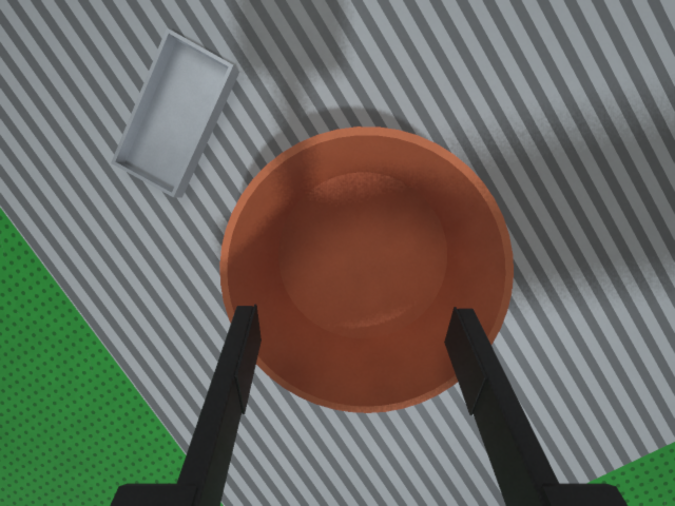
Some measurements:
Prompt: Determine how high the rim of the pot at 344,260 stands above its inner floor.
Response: 0.051 m

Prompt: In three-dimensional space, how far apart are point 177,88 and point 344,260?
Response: 0.131 m

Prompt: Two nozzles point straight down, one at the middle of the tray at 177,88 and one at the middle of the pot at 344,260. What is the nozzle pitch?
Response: 0.127 m

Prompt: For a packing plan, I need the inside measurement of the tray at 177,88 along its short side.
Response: 0.034 m

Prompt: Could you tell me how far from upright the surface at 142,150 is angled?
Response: 90°

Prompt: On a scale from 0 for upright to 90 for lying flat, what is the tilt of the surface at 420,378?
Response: 12°

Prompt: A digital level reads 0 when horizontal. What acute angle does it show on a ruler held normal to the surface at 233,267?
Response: 11°

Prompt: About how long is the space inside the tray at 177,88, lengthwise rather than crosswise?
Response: 0.072 m

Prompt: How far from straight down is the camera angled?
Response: 10°

